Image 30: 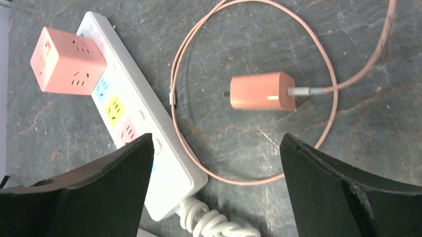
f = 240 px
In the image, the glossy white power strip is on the left.
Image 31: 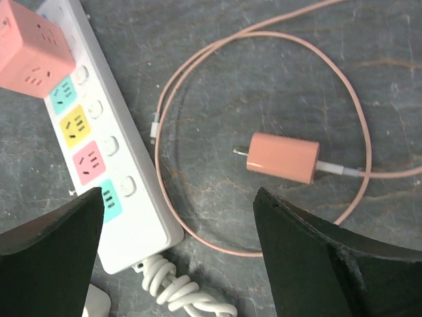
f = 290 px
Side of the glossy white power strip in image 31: left.
